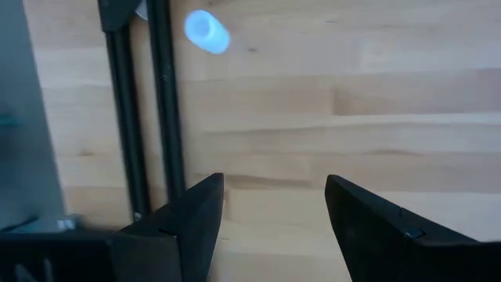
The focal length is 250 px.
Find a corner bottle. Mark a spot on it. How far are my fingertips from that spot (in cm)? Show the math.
Where the fingertips would meet: at (276, 187), depth ≈ 11.0 cm
Corner bottle: at (205, 31), depth ≈ 25.0 cm
Ahead = object depth - fingertip depth = 25.0 - 11.0 = 14.0 cm
Right of the fingertips ≈ -5.7 cm
Down from the fingertips ≈ -13.0 cm
Distance = √(ahead² + right² + down²) = √(14.0² + (-5.7)² + (-13.0)²) = 19.9 cm
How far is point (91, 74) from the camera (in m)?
0.333
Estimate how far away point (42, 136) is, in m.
1.308
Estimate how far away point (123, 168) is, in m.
0.354
